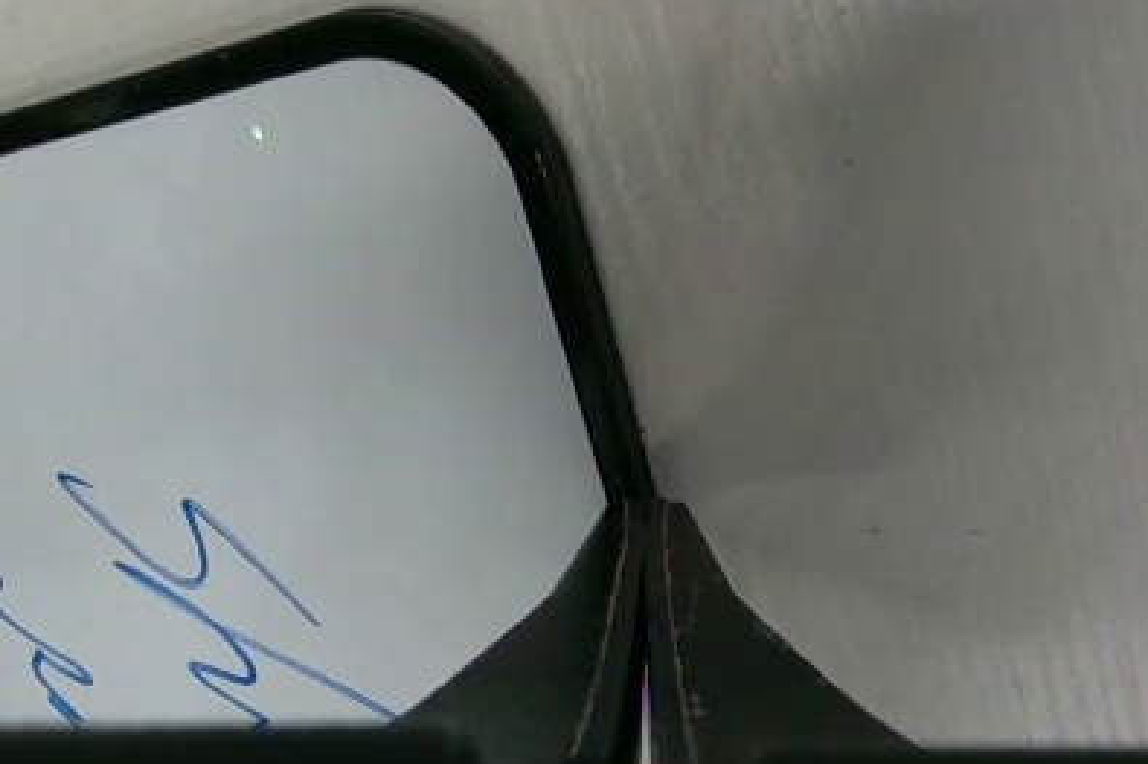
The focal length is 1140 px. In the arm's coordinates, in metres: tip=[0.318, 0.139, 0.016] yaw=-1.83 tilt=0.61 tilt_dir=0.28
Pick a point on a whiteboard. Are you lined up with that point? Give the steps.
Whiteboard: pixel (170, 416)
Going straight down, the gripper lands at: (658, 516)
Gap right in the picture ≈ -0.081 m
Gap up in the picture ≈ 0.004 m
Picture right, in the arm's axes = (cos(yaw), sin(yaw)) = (cos(-1.83), sin(-1.83)) = (-0.256, -0.967)
Picture up, in the arm's axes = (-sin(yaw), cos(yaw)) = (0.967, -0.256)
Move = gap right × picture right + gap up × picture up = -0.081 × (-0.256, -0.967) + 0.004 × (0.967, -0.256) = (0.025, 0.077) m
Target = tip + move = (0.318, 0.139) + (0.025, 0.077) = (0.343, 0.216) m
Distance to move = √(0.025² + 0.077²) = 0.081 m
Lined up (within 0.02 m)? 0.081 ≥ 0.02, so no
